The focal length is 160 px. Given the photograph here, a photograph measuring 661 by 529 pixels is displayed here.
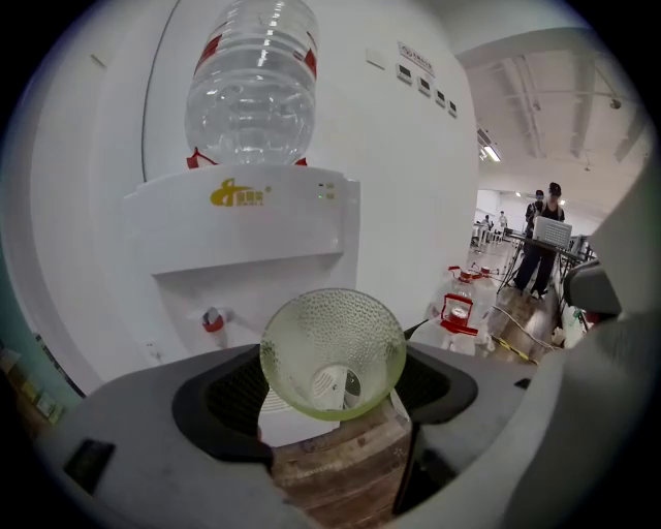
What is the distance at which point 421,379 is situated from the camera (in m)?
0.067

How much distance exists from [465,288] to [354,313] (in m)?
1.008

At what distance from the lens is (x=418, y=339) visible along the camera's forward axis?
490 mm

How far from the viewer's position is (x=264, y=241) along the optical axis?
0.547 ft

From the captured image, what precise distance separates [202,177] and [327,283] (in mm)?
214

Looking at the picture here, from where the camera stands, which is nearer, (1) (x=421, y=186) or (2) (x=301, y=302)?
(2) (x=301, y=302)

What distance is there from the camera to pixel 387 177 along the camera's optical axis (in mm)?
532

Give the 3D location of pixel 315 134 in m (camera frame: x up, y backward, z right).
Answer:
(0.397, -0.393, -0.047)

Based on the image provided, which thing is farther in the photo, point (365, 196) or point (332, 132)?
point (365, 196)

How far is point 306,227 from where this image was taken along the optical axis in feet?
0.593

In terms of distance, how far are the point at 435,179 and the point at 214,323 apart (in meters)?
0.951

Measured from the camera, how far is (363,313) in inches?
4.03

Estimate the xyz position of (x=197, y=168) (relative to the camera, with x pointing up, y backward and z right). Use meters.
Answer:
(0.101, -0.118, -0.139)

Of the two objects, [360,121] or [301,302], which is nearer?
[301,302]

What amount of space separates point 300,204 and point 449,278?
104.5cm

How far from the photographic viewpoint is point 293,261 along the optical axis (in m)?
0.215

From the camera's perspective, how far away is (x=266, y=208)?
0.518 ft

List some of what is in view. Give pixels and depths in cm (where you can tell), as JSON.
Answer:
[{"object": "water dispenser", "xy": [248, 238]}, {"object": "green cup", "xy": [331, 352]}, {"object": "red tap", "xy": [213, 320], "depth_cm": 15.9}]
